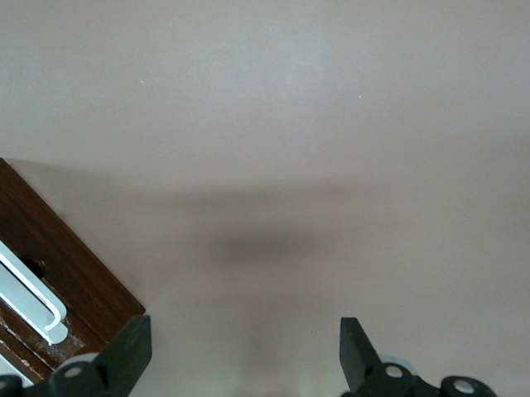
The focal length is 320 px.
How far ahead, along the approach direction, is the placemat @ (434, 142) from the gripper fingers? not in frame
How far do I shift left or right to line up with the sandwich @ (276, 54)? not in this picture
